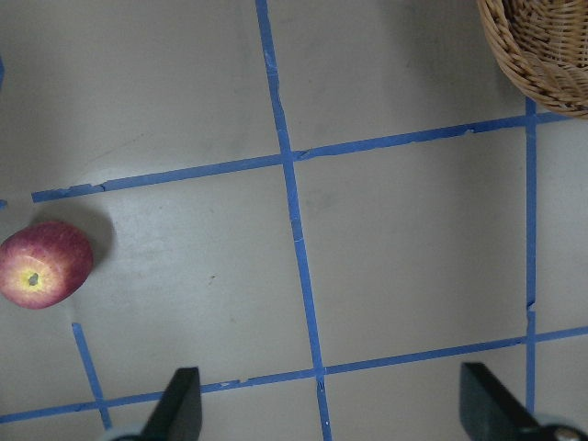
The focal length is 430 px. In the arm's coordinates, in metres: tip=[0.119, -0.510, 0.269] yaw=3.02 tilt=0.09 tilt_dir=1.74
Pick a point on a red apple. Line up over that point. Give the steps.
Red apple: at (46, 259)
Where the gripper would land: (301, 225)
Offset right in the picture ≈ -0.220 m
Offset up in the picture ≈ -0.010 m
Picture right, in the arm's axes = (cos(yaw), sin(yaw)) = (cos(3.02), sin(3.02)) = (-0.993, 0.121)
Picture up, in the arm's axes = (-sin(yaw), cos(yaw)) = (-0.121, -0.993)
Move = offset right × picture right + offset up × picture up = -0.220 × (-0.993, 0.121) + (-0.010) × (-0.121, -0.993) = (0.220, -0.017) m
New position = tip + move = (0.119, -0.510) + (0.220, -0.017) = (0.339, -0.527) m
Distance to move = √(0.220² + (-0.017)²) = 0.221 m
Lined up already (within 0.02 m)? 0.221 ≥ 0.02, so no
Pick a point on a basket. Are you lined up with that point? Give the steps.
Basket: at (537, 37)
Where the gripper would land: (301, 225)
Offset right in the picture ≈ 0.212 m
Offset up in the picture ≈ 0.168 m
Picture right, in the arm's axes = (cos(yaw), sin(yaw)) = (cos(3.02), sin(3.02)) = (-0.993, 0.121)
Picture up, in the arm's axes = (-sin(yaw), cos(yaw)) = (-0.121, -0.993)
Move = offset right × picture right + offset up × picture up = 0.212 × (-0.993, 0.121) + 0.168 × (-0.121, -0.993) = (-0.231, -0.141) m
New position = tip + move = (0.119, -0.510) + (-0.231, -0.141) = (-0.112, -0.651) m
Distance to move = √((-0.231)² + (-0.141)²) = 0.271 m
Lined up (within 0.02 m)? 0.271 ≥ 0.02, so no
